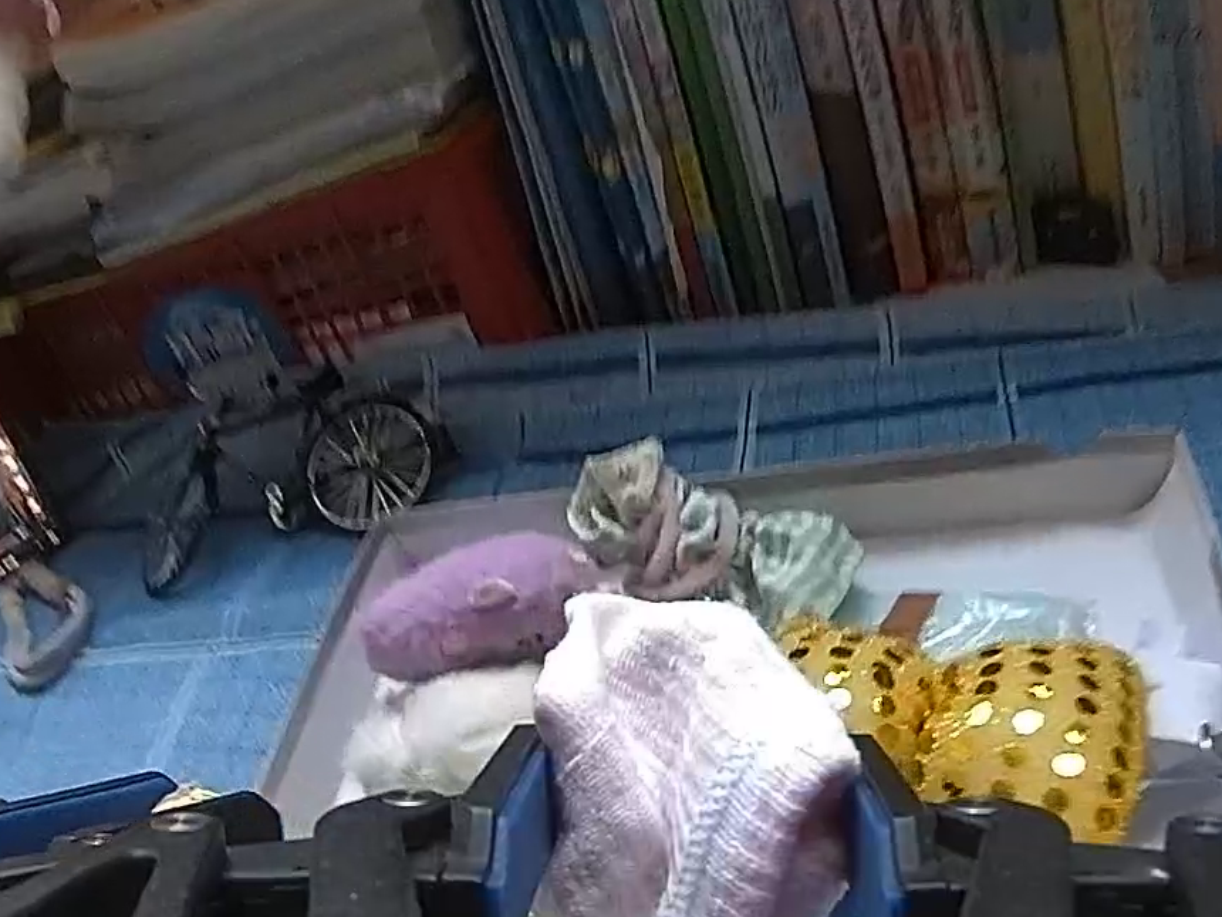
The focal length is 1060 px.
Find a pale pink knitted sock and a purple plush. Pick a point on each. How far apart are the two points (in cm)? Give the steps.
Pale pink knitted sock: pixel (699, 762), depth: about 12.3 cm
Purple plush: pixel (486, 602), depth: about 29.6 cm
Difference across the image: about 5.9 cm
Depth difference = 29.6 - 12.3 = 17.3 cm
Distance = sqrt(difference across the image^2 + depth difference^2) = sqrt(5.9^2 + 17.3^2) = 18.3 cm
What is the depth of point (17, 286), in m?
0.48
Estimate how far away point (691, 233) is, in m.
0.47
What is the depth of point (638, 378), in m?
0.48
